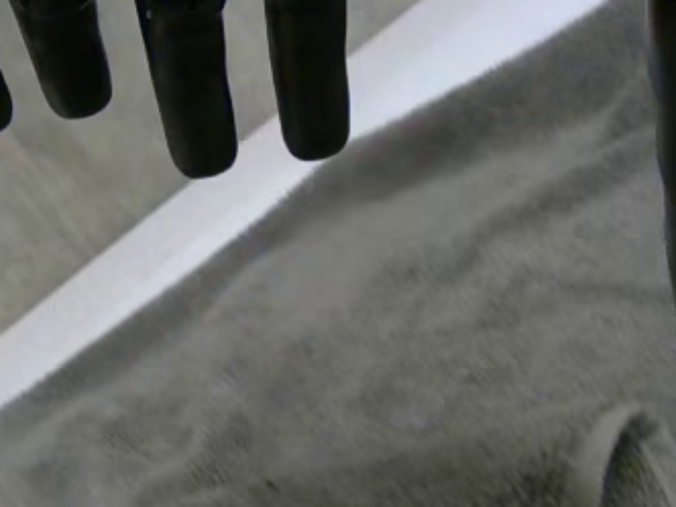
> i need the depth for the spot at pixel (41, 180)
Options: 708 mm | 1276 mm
708 mm
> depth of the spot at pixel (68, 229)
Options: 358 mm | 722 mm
722 mm
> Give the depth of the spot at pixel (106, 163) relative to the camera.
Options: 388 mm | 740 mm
740 mm
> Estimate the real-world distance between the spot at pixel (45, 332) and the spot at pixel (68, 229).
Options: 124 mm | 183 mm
124 mm
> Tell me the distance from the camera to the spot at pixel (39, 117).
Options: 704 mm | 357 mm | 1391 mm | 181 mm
704 mm
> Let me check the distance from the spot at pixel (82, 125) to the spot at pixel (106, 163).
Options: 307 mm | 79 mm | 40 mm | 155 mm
40 mm
